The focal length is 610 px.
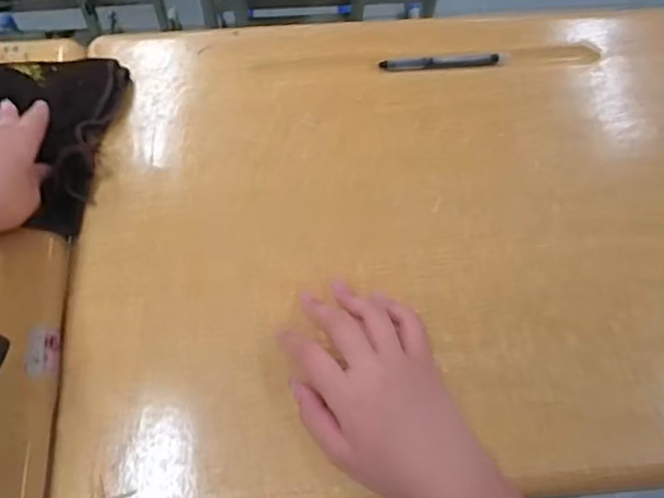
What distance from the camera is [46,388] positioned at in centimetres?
41.1

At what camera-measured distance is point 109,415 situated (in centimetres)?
40.6

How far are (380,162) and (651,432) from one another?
270 millimetres

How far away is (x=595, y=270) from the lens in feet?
1.512

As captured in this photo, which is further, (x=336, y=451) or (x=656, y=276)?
(x=656, y=276)

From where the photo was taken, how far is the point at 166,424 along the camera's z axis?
406 millimetres

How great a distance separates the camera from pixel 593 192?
1.605 feet

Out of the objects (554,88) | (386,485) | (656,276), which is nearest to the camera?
(386,485)

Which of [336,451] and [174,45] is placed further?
[174,45]

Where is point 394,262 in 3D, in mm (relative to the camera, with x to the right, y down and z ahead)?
(45, 9, 453)

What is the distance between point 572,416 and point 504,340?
0.216 ft

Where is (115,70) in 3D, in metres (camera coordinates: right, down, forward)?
(-0.181, -0.149, 0.502)

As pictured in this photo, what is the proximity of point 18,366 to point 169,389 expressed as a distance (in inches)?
4.01

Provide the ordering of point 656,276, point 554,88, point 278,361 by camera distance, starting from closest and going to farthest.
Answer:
1. point 278,361
2. point 656,276
3. point 554,88

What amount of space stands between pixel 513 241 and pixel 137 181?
0.968 ft

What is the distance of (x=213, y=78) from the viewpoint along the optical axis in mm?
514

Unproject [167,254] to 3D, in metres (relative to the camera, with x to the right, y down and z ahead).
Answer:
(-0.124, 0.004, 0.455)

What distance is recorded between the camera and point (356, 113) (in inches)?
19.91

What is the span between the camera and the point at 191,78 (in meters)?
0.512

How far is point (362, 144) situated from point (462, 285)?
139mm

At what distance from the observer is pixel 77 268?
0.447m

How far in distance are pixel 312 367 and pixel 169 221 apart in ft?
0.545

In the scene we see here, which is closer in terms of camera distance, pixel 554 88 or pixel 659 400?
pixel 659 400
